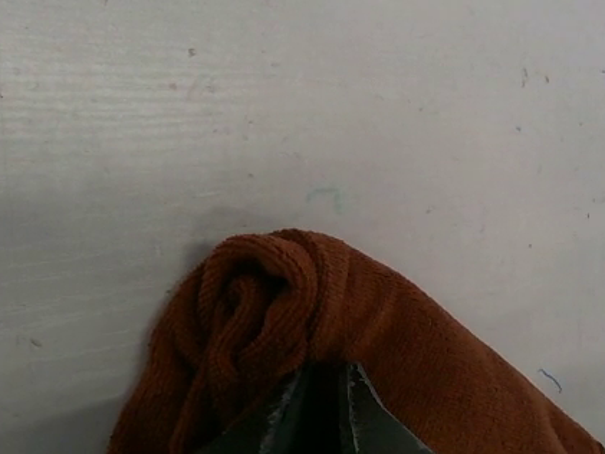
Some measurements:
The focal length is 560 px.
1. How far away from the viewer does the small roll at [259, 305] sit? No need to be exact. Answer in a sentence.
The camera is separated from the small roll at [259, 305] by 0.14 m.
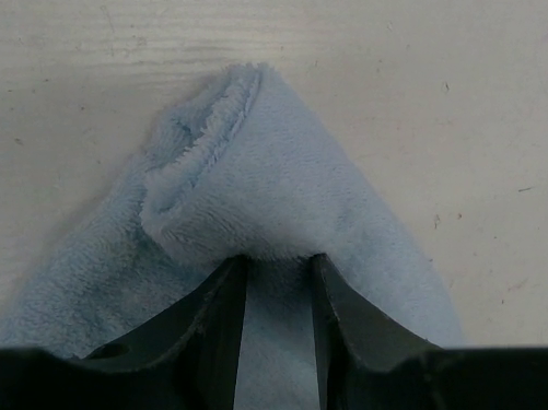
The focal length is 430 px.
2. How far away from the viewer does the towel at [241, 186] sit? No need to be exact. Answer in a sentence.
The camera is separated from the towel at [241, 186] by 0.14 m.
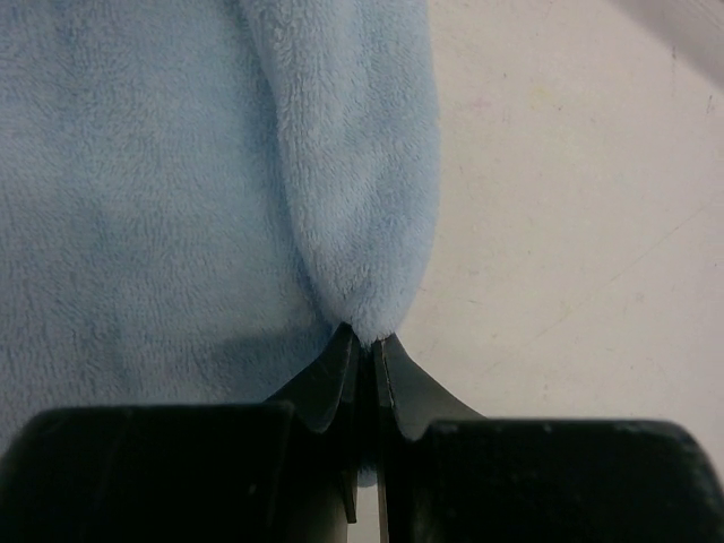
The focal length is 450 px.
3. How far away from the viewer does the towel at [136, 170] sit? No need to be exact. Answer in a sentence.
The camera is separated from the towel at [136, 170] by 0.13 m.
